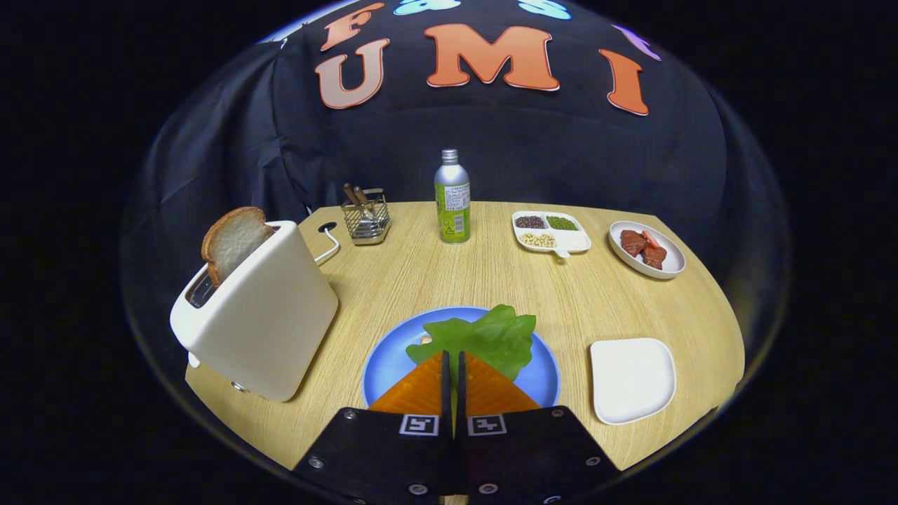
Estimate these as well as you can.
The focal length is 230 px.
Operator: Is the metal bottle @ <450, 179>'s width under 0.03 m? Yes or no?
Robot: no
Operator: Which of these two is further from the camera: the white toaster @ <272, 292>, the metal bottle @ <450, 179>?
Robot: the metal bottle
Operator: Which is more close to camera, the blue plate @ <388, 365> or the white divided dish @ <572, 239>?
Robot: the blue plate
